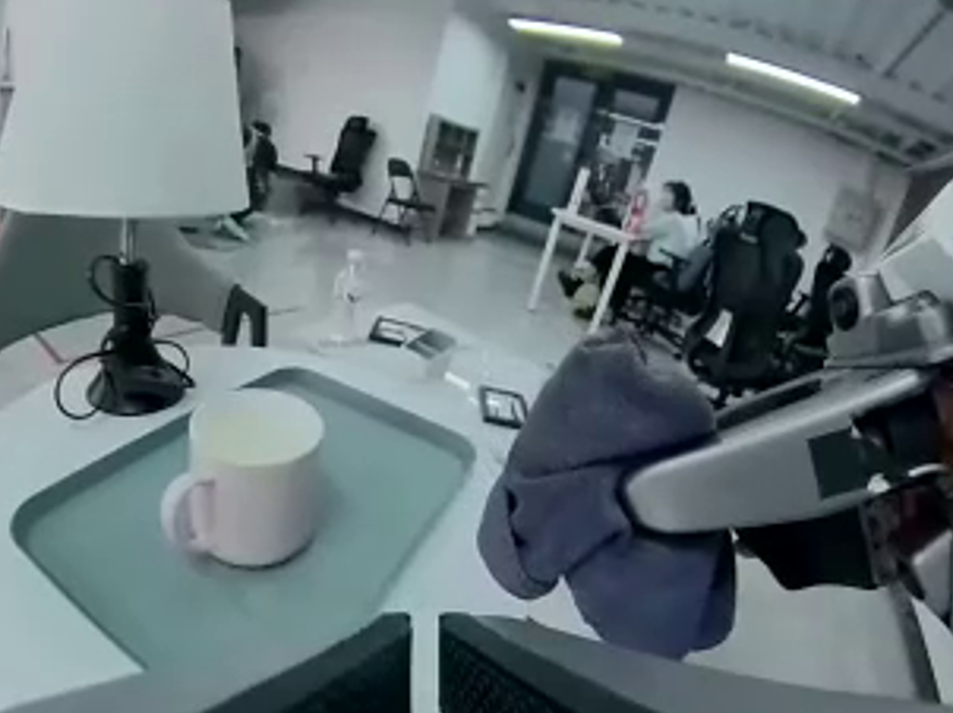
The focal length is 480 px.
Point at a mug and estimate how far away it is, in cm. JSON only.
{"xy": [250, 477], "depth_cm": 26.0}
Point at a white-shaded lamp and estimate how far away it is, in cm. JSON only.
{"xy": [115, 102], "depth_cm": 25.3}
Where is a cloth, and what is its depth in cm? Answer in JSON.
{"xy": [607, 496], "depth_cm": 15.2}
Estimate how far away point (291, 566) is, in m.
0.31
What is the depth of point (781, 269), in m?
1.91
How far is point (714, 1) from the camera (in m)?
2.89
